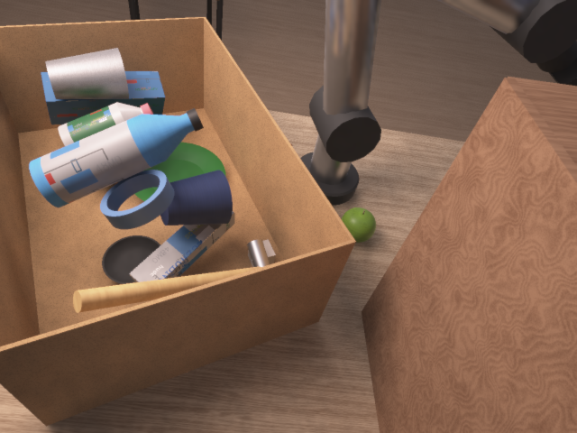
(1) How much distance lies between pixel (188, 236) and the bottle @ (110, 156), point to point?
A: 81.4 centimeters
B: 174.9 centimeters
C: 17.6 centimeters
D: 37.8 centimeters
Solution: C
(2) How far is the cup @ (200, 200) from me, looking through this camera?
A: 168.5 centimeters
B: 59.0 centimeters
C: 118.8 centimeters
D: 83.7 centimeters
Solution: B
(3) Let me know the depth of pixel (188, 236).
A: 65.0 centimeters
B: 135.5 centimeters
C: 31.2 centimeters
Solution: A
(4) Depth to the bowl @ (127, 257), please.
A: 68.9 centimeters
B: 19.1 centimeters
C: 130.7 centimeters
D: 36.3 centimeters
Solution: A
(5) How far away from the viewer does the bottle @ (110, 156) sit?
A: 53.5 centimeters
B: 167.0 centimeters
C: 94.5 centimeters
Solution: A
(6) Guess how far pixel (57, 403) is from the lens.
A: 24.2 centimeters
B: 48.7 centimeters
Solution: B
(7) does pixel (219, 290) sit closer to the lens than pixel (554, 99) does
A: No
B: Yes
Solution: A
